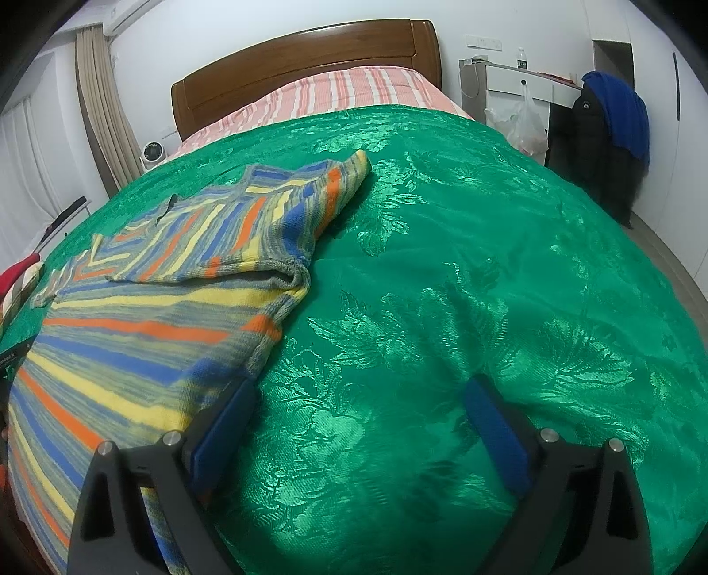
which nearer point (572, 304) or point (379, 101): point (572, 304)
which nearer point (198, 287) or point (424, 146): point (198, 287)
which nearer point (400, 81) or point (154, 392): point (154, 392)
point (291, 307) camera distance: 12.5 centimeters
